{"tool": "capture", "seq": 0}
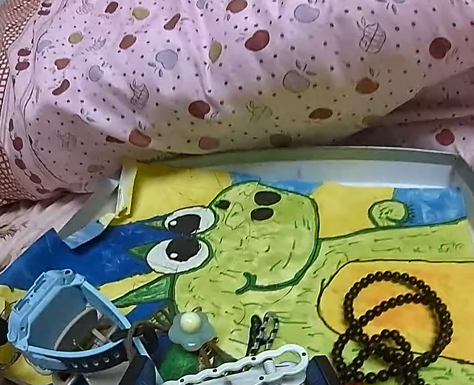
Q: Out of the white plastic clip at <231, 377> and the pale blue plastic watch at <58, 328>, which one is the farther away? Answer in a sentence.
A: Of the pair the white plastic clip at <231, 377> and the pale blue plastic watch at <58, 328>, the one farther out is the pale blue plastic watch.
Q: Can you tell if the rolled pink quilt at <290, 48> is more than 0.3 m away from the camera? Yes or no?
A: no
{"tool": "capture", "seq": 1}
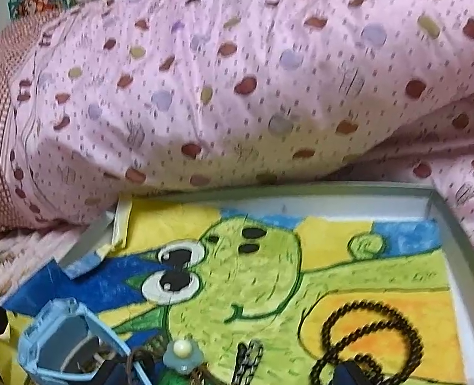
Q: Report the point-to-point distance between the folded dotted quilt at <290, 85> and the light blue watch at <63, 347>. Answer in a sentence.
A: The segment joining the folded dotted quilt at <290, 85> and the light blue watch at <63, 347> has a length of 0.238 m.
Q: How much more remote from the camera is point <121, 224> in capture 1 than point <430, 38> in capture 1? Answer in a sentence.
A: The camera's distance to point <121, 224> in capture 1 is greater than its distance to point <430, 38> in capture 1 by 0.133 m.
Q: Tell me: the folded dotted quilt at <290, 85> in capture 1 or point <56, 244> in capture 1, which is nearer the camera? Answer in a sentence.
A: When the folded dotted quilt at <290, 85> in capture 1 and point <56, 244> in capture 1 are compared by distance to the camera, the closer is the folded dotted quilt at <290, 85> in capture 1.
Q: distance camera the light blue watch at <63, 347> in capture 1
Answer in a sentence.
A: The distance between the camera and the light blue watch at <63, 347> in capture 1 comes out to 0.156 m.
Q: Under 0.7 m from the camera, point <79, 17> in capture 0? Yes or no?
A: yes
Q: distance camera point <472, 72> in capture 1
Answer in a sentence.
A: Point <472, 72> in capture 1 lies at roughly 0.214 m from the camera.
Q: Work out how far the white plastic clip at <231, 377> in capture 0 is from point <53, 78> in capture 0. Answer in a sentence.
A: The distance separating the white plastic clip at <231, 377> in capture 0 and point <53, 78> in capture 0 is roughly 0.322 m.
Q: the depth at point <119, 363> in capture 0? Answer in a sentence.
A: Point <119, 363> in capture 0 is at a depth of 0.144 m.
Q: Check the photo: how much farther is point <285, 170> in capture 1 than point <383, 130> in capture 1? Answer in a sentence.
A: From the camera, point <285, 170> in capture 1 is more distant than point <383, 130> in capture 1 by 0.049 m.
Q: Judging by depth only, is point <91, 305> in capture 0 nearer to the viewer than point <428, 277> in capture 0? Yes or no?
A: yes
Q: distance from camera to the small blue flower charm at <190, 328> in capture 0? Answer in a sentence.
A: The small blue flower charm at <190, 328> in capture 0 lies at roughly 0.161 m from the camera.
